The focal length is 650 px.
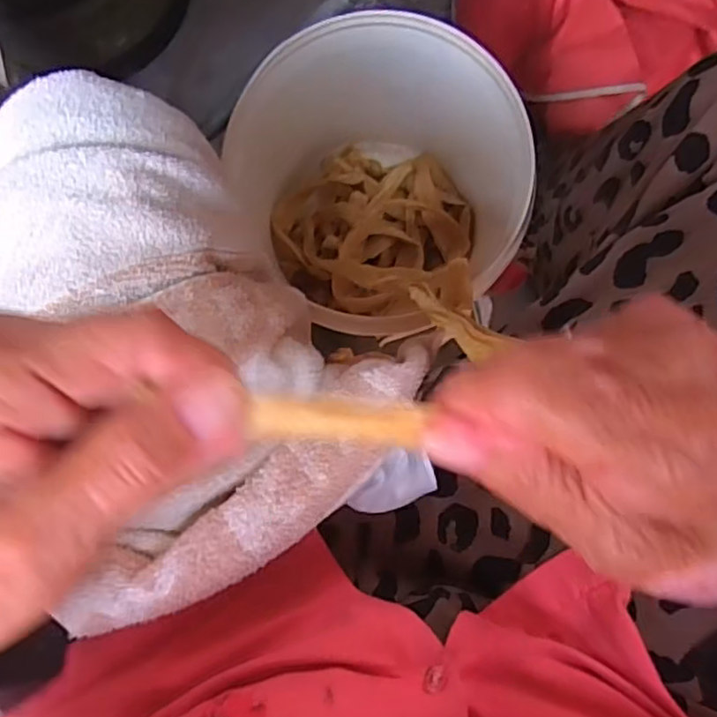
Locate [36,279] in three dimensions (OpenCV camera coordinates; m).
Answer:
(-0.163, -0.040, 0.326)

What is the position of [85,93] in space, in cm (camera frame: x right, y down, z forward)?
(-14.5, -14.1, 34.6)

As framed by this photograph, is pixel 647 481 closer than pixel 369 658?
Yes

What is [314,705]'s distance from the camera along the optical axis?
261 mm

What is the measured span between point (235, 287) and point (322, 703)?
209 mm

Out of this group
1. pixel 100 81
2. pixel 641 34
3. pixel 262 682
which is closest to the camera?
pixel 262 682

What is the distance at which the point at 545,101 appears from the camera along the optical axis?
689mm

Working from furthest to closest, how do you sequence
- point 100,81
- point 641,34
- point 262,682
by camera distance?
point 641,34 > point 100,81 > point 262,682

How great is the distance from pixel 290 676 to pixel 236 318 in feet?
0.581

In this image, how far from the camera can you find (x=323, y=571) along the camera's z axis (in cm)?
35.2

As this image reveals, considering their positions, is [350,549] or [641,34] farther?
[641,34]

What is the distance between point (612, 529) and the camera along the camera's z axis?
15.4cm

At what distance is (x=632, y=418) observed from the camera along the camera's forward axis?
0.445 feet

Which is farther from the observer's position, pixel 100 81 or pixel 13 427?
pixel 100 81

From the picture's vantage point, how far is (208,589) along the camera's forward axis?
29.3 cm

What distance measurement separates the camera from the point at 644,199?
1.046ft

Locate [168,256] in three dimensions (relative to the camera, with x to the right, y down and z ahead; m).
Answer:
(-0.098, -0.052, 0.334)

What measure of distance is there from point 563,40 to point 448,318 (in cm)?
44.1

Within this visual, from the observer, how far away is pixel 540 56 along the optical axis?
67.3 cm

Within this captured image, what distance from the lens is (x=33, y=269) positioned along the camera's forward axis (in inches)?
12.86

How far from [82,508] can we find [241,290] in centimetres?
23.6

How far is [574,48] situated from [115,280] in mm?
575
